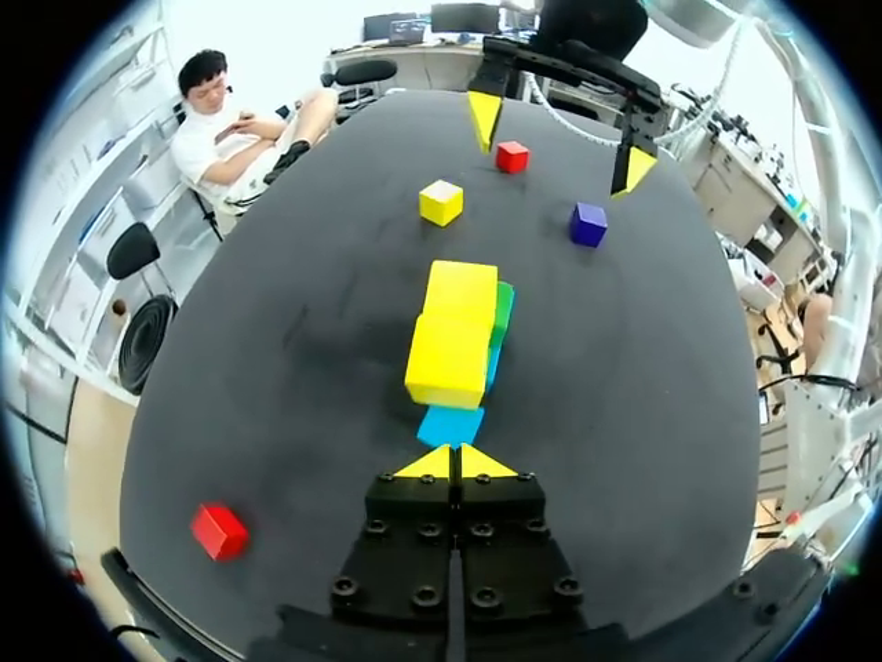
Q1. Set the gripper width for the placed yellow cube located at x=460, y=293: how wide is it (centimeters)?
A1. 3.1

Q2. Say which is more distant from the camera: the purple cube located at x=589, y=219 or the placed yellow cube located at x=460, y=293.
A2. purple cube

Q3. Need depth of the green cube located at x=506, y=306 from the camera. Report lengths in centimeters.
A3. 16.5

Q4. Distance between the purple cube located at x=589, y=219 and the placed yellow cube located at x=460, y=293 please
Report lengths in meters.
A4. 0.194

